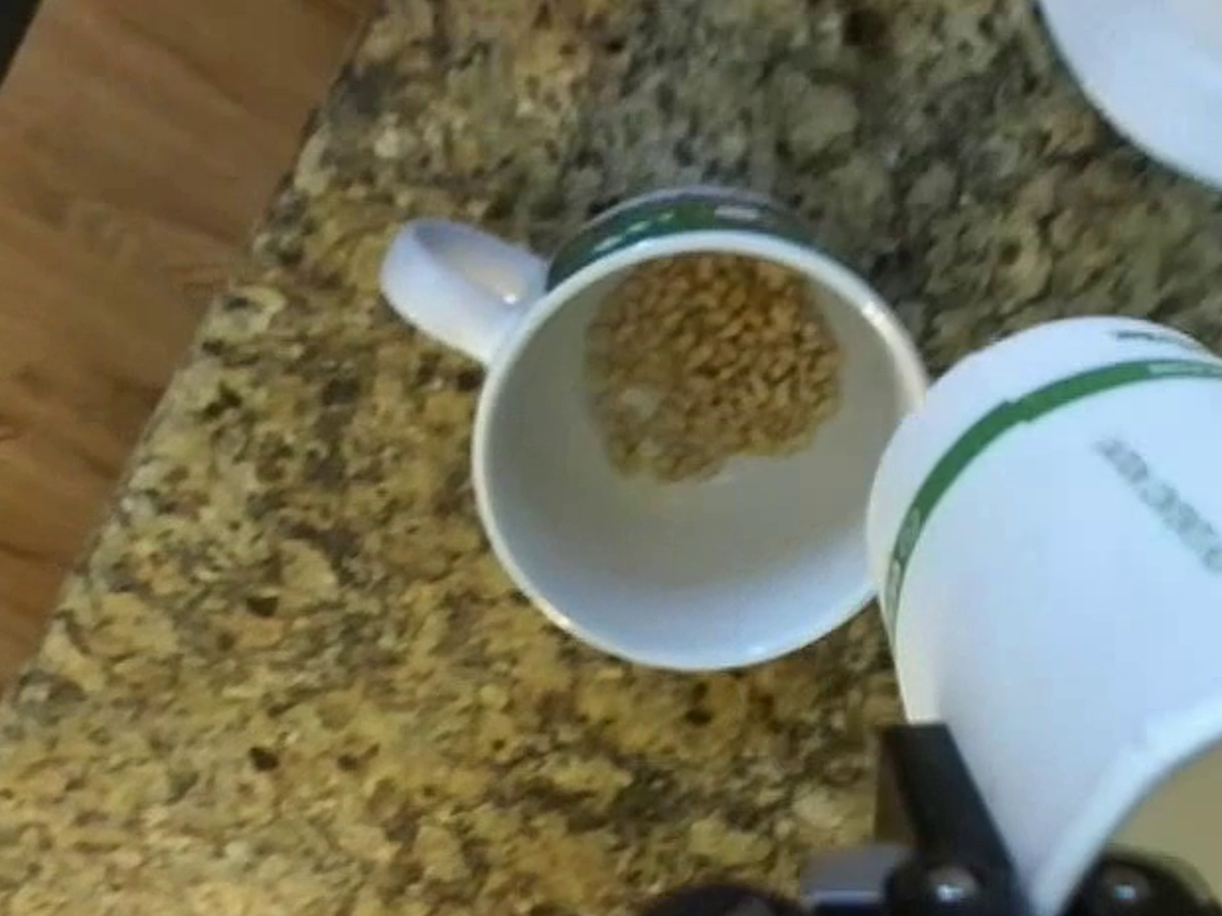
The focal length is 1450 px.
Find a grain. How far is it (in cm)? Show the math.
Location: (713, 348)
Edges: (589, 393), (827, 327)
Apparent size = sqrt((827 - 589)**2 + (393 - 327)**2) = 247 px
Physical size ~ 7.5 cm
Depth = focal length * physical size / apparent size = 1450 * 7.5 / 247 = 44.0 cm
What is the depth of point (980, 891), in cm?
12.8
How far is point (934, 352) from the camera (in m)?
0.452
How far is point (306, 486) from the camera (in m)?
0.478
